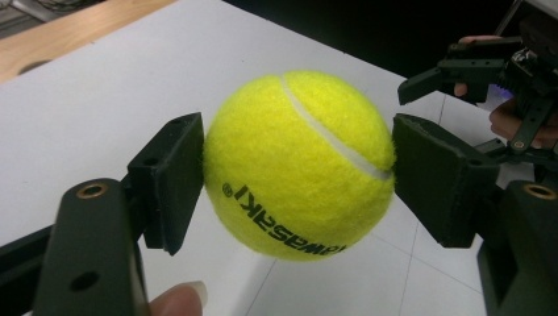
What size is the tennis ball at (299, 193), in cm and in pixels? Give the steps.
True size ≈ 6.3 cm
Edge pixels: (299, 71), (299, 260)
Size in the image = 260 − 71 = 189 px
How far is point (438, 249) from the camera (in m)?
0.234
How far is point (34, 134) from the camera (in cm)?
23.4
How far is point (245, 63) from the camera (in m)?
0.349
